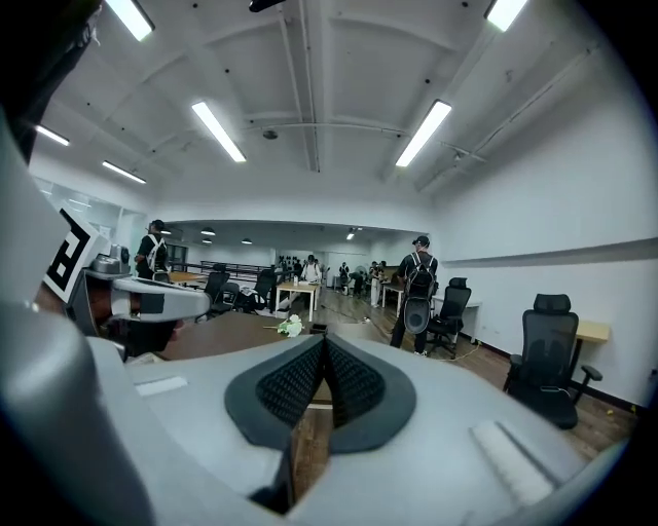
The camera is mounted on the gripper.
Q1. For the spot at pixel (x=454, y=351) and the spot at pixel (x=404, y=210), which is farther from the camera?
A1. The spot at pixel (x=404, y=210).

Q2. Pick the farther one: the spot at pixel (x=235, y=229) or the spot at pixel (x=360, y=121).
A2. The spot at pixel (x=235, y=229).

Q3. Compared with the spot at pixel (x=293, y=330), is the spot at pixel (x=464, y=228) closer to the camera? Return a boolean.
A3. False

